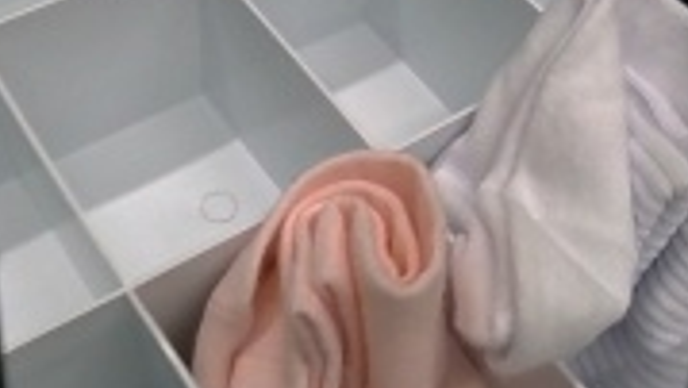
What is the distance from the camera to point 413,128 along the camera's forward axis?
259 millimetres

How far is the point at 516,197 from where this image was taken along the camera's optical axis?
169 mm

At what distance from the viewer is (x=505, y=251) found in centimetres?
16.1

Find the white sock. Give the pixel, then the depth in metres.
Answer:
(609, 186), 0.163 metres

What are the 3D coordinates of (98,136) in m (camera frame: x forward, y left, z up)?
(0.245, 0.073, 0.017)

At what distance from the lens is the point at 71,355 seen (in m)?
0.163

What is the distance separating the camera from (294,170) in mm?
226

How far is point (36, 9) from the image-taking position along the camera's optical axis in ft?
0.656

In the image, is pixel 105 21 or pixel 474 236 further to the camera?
pixel 105 21

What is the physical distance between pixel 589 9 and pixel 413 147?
0.045 meters

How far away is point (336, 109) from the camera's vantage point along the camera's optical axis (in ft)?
0.619

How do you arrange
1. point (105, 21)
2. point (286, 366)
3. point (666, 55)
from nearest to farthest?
point (286, 366)
point (666, 55)
point (105, 21)

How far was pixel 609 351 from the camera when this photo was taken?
174 millimetres

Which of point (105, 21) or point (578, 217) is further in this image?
point (105, 21)

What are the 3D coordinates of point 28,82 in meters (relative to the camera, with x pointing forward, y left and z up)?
(0.214, 0.081, 0.028)

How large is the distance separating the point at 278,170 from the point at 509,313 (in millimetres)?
99

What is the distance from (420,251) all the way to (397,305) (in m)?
0.013

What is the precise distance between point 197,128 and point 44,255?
60 mm
